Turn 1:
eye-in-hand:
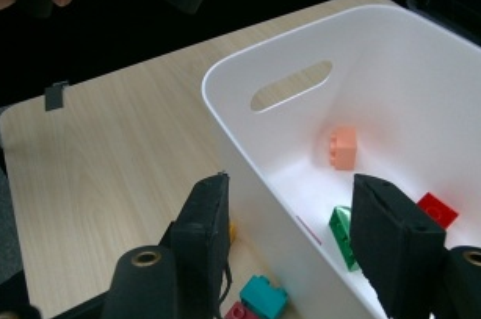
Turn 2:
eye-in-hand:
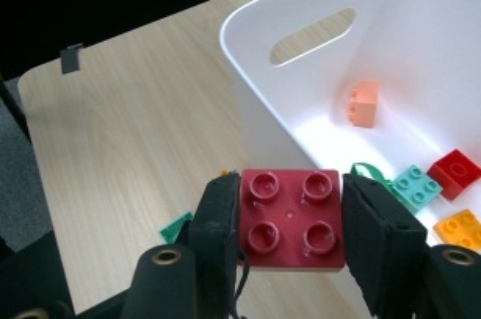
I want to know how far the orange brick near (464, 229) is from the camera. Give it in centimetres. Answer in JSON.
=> {"answer_cm": 27.1}
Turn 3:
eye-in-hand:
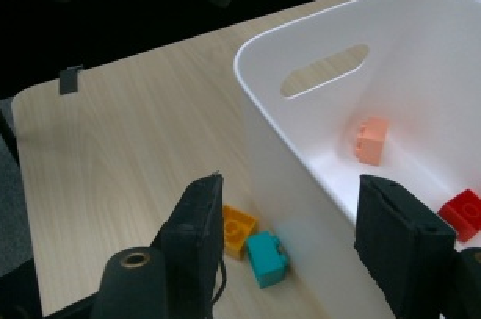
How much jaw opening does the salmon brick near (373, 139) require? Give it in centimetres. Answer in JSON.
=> {"answer_cm": 2.3}
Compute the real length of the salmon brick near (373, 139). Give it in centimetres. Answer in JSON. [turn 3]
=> {"answer_cm": 4.4}
